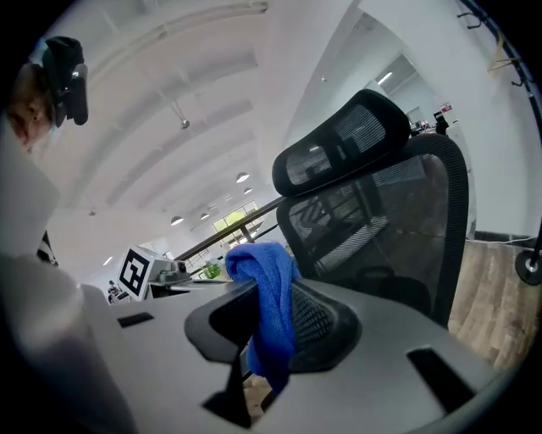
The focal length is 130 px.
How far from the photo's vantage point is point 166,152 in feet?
8.304

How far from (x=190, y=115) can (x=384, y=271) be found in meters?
3.679

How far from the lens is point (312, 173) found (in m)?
0.325

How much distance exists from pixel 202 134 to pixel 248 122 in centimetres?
136.8

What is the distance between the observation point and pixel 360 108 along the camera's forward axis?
184 millimetres

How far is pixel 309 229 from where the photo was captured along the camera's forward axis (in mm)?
394

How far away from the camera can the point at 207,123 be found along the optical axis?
2.588m

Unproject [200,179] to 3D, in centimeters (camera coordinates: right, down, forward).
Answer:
(-279.1, -136.0, 435.1)

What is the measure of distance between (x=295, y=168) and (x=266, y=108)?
10.117ft

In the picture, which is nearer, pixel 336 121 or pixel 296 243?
pixel 336 121

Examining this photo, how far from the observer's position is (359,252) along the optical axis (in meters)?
0.291

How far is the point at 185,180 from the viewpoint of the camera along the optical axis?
3.924m

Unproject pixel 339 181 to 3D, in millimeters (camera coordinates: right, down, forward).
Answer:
(163, -84, 297)

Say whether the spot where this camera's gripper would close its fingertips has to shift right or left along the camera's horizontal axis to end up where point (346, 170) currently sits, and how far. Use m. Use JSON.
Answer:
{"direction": "right", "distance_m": 0.175}

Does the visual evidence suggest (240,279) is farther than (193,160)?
No

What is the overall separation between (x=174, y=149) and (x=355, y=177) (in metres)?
4.039

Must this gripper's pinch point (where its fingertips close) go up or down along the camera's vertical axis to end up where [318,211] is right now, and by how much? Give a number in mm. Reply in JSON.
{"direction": "up", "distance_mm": 64}

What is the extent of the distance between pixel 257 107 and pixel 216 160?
2.260 meters

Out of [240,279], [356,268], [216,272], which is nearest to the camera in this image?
[240,279]

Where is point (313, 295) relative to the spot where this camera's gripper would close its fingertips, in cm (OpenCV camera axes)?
(3.1, -0.4, -3.7)

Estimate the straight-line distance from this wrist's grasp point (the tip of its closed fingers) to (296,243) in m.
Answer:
0.348

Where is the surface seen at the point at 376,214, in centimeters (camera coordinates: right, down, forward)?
(23.4, -0.3, 24.8)

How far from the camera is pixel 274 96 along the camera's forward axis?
1.891m

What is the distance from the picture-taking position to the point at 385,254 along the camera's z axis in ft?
0.789

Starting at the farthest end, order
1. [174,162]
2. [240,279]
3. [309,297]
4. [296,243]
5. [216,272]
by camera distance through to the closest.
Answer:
[174,162], [216,272], [296,243], [240,279], [309,297]

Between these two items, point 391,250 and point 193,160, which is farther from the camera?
point 193,160

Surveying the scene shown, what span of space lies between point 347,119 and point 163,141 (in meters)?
3.746
